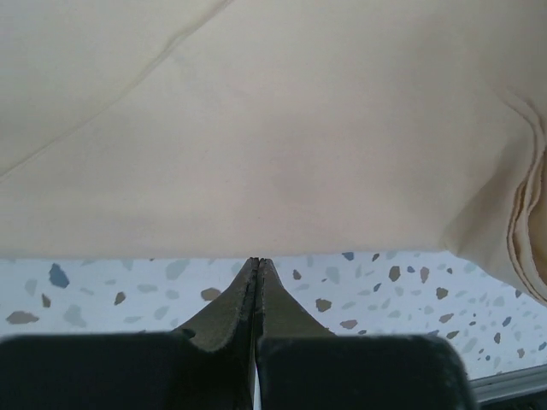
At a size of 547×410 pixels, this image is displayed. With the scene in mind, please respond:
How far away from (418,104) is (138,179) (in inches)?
9.97

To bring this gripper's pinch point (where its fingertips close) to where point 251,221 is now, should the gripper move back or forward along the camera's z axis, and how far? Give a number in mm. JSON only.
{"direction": "forward", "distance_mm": 131}

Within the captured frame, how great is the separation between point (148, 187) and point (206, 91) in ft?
0.283

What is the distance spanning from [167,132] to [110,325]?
0.173 metres

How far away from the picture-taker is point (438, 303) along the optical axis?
39.1cm

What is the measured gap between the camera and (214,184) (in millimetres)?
272

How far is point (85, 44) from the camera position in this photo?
0.223 meters

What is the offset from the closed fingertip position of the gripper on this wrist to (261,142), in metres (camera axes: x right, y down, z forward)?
(-0.007, -0.078, 0.125)

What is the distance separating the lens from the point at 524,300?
1.433ft

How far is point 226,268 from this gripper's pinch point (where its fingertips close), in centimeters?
16.0

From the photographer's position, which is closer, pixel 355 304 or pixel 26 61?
pixel 26 61

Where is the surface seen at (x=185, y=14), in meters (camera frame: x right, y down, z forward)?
(-0.066, -0.137, 0.234)

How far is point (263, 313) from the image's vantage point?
0.086 m

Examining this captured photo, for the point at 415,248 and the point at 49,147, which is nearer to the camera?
the point at 49,147

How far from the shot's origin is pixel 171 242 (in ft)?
0.911

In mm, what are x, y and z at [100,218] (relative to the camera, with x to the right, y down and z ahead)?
(-138, 8, 256)

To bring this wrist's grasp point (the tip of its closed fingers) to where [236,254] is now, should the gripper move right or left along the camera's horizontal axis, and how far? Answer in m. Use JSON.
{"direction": "left", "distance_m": 0.029}

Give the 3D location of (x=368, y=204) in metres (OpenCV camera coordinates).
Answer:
(0.085, -0.003, 0.316)

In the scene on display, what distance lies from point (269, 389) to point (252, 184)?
24.8 centimetres

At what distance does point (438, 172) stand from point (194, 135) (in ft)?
0.775

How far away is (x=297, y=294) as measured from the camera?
1.083ft

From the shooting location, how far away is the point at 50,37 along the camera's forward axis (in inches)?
8.53

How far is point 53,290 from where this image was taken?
0.263m

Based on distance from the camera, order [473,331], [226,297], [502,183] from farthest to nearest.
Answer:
[473,331]
[502,183]
[226,297]

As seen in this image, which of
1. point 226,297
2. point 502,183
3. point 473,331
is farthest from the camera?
point 473,331

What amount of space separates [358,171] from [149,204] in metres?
0.183

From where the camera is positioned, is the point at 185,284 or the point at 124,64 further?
the point at 185,284
